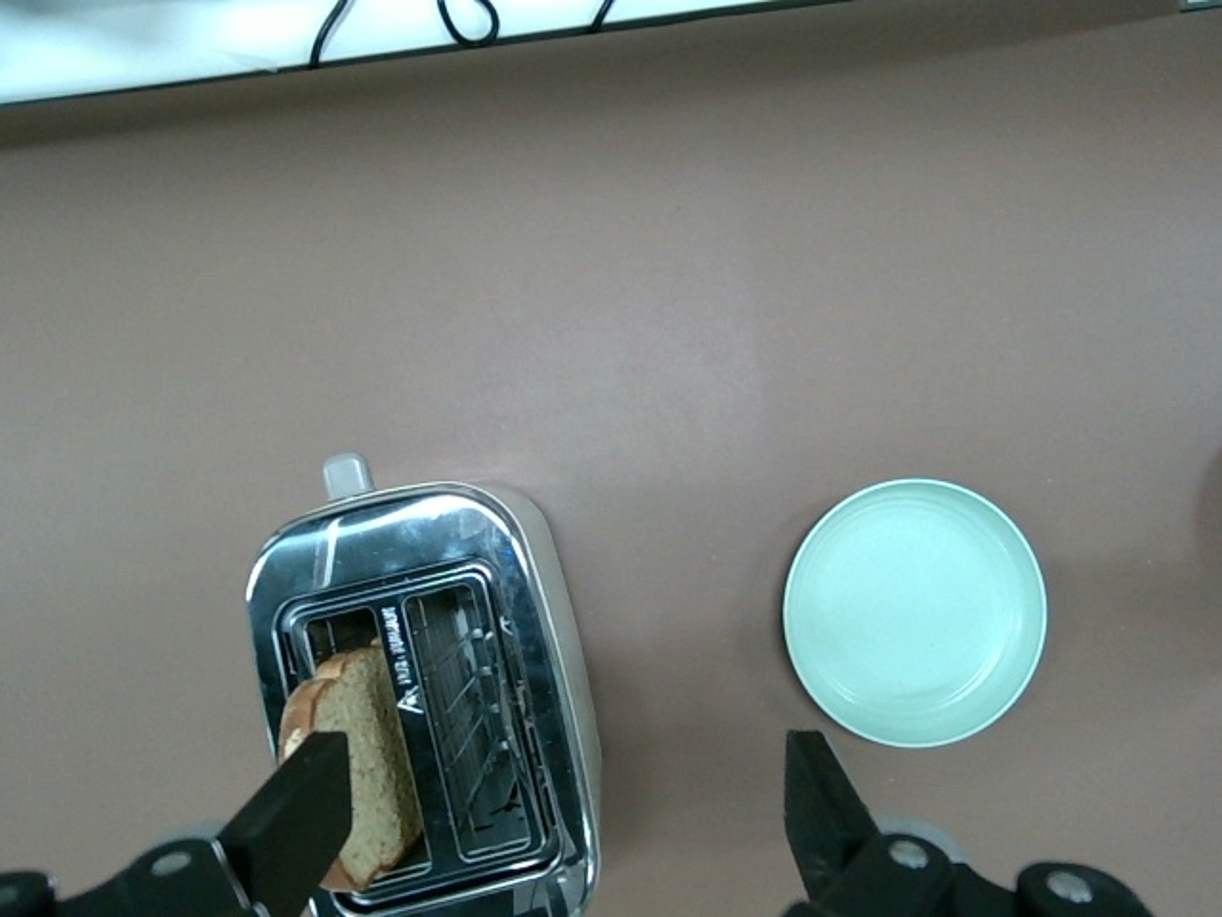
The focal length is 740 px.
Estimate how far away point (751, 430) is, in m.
0.570
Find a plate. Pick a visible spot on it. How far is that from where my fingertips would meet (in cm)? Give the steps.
Where the fingertips would meet: at (570, 746), depth ~ 16.4 cm
Plate: at (913, 591), depth ~ 56.3 cm
Ahead = object depth - fingertip depth = 56.3 - 16.4 = 39.9 cm
Right of the fingertips ~ 23.7 cm
Down from the fingertips ~ 3.3 cm
Total distance = sqrt(ahead**2 + right**2 + down**2) = sqrt(39.9**2 + 23.7**2 + 3.3**2) = 46.5 cm
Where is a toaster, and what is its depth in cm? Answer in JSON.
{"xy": [440, 574], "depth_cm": 38.2}
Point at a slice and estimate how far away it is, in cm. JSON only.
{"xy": [346, 698], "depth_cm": 36.8}
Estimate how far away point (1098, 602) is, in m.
0.571
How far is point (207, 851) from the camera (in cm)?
10.8
